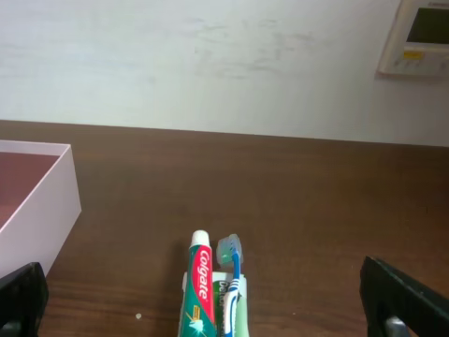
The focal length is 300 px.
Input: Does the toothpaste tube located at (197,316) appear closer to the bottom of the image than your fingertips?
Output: yes
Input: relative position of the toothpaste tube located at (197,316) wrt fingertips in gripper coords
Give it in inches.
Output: right: 0.1 in; down: 4.5 in; forward: 3.2 in
